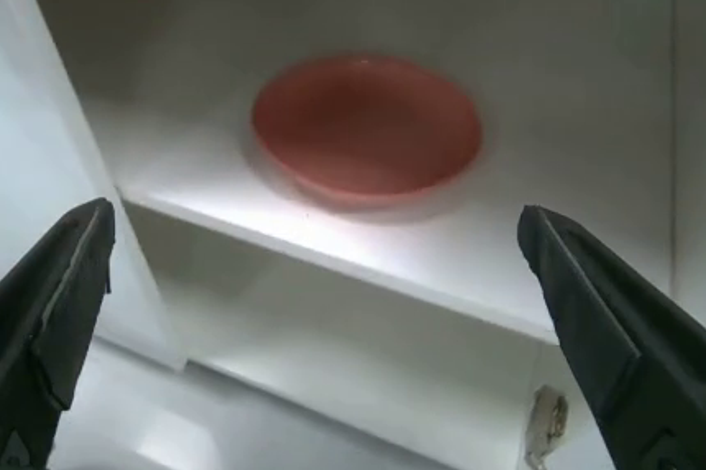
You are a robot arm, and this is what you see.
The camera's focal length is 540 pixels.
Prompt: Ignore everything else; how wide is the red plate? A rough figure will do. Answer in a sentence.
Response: The estimated width of the red plate is 16cm.

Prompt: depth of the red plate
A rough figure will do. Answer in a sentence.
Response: The range from the camera to the red plate is 42cm.

